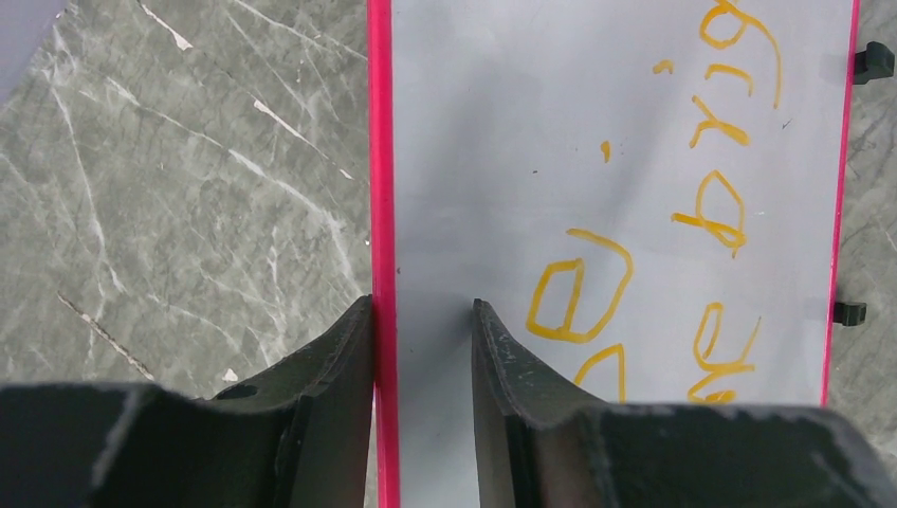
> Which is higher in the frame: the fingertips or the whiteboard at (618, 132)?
The whiteboard at (618, 132).
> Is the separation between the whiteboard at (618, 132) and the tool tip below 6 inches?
Yep.
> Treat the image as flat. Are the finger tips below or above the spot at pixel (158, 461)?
Above.
